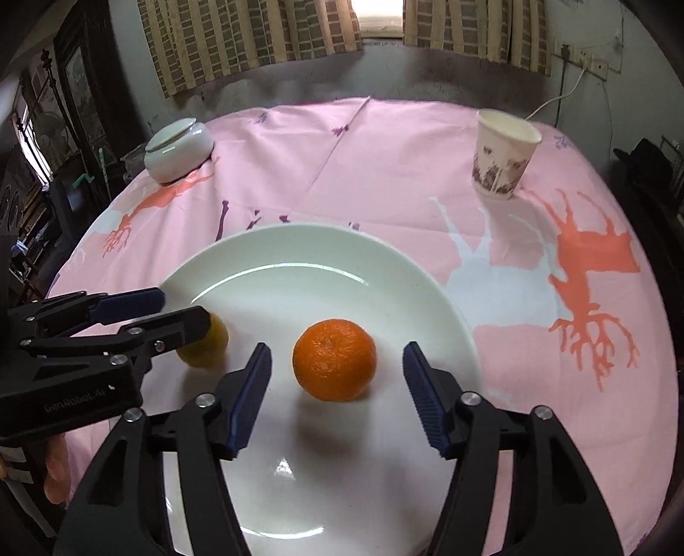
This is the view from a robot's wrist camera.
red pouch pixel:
not in this picture
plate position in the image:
(298,257)
